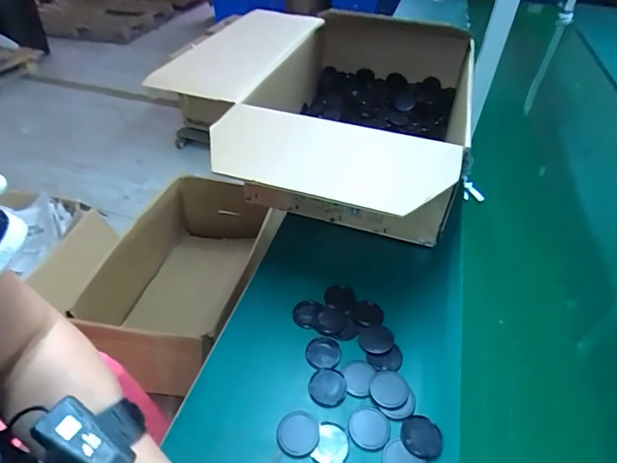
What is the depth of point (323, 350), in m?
0.573
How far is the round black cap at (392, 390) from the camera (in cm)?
53.5
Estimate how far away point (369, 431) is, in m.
0.497
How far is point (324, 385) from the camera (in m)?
0.534
